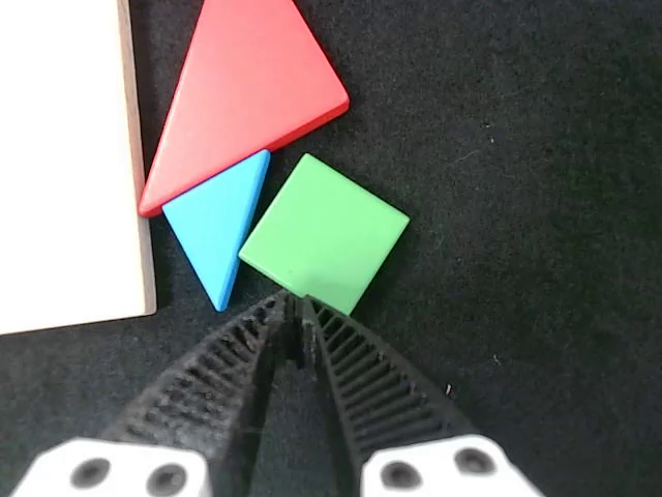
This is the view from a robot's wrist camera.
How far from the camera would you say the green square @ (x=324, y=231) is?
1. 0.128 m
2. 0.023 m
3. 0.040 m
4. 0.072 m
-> 1
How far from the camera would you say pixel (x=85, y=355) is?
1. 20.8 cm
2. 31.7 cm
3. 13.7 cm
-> 3
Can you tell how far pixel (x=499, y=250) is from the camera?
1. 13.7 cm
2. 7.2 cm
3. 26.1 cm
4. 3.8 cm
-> 1
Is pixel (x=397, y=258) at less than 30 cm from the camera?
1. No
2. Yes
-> 2
